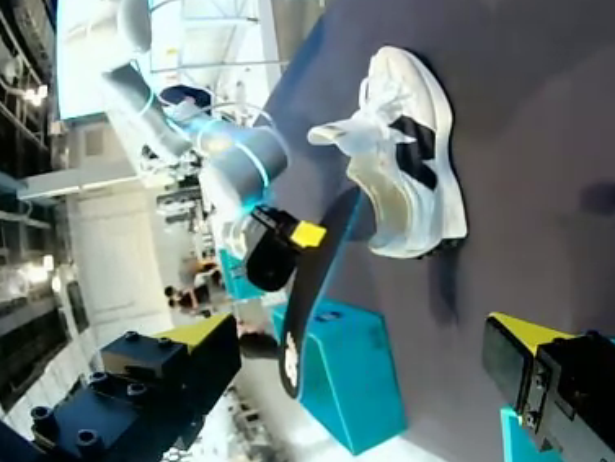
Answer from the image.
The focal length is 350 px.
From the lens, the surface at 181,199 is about 18.7 feet away.
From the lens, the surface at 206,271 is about 18.1 feet away.
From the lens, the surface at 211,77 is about 14.3 feet away.
